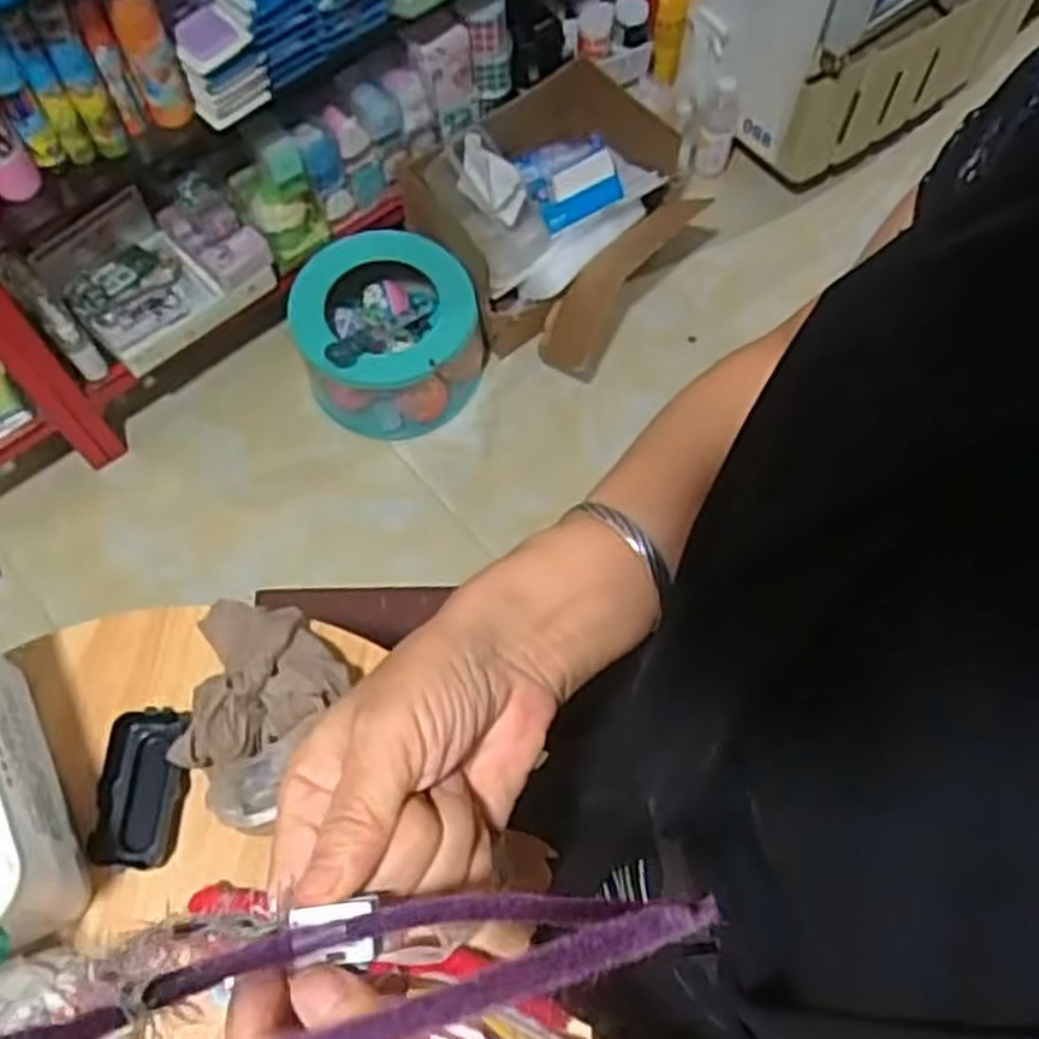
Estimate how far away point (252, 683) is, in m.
0.634
